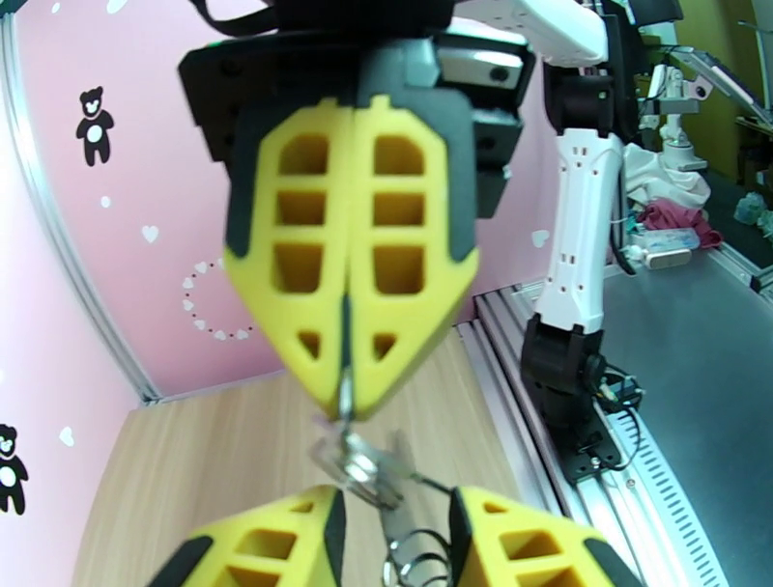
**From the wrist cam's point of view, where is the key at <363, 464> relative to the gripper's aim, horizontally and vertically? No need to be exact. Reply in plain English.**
Adjust 1 centimeter to the left and 2 centimeters up.

